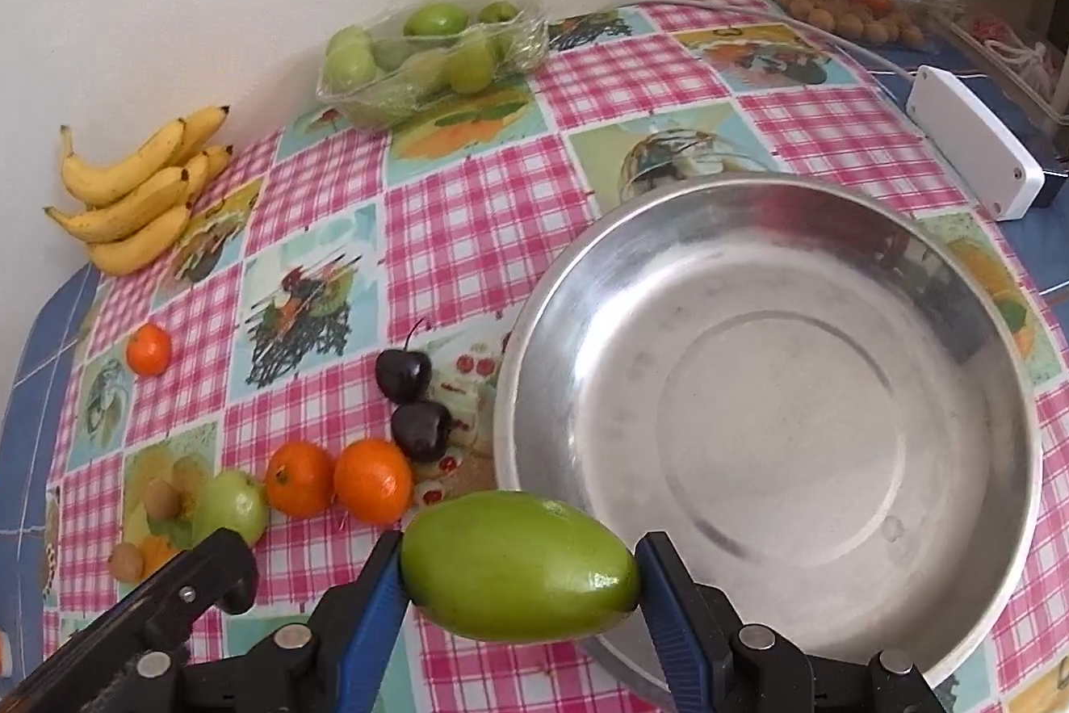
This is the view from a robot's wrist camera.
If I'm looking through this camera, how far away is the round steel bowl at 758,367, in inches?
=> 7.8 inches
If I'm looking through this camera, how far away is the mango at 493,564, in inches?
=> 3.9 inches
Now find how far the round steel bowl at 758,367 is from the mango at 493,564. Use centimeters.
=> 15.5 centimeters
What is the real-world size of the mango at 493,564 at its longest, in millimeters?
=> 53 millimeters
